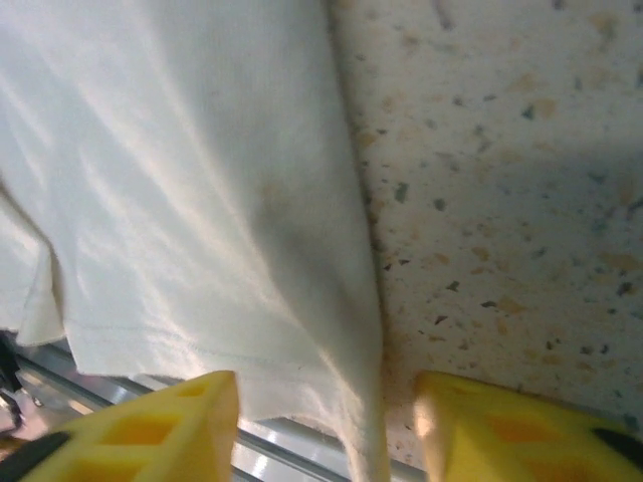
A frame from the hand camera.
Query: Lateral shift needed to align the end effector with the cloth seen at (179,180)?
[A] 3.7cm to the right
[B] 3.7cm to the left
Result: B
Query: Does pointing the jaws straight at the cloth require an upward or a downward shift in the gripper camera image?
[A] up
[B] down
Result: A
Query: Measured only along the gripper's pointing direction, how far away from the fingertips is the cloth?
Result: 2.6cm.
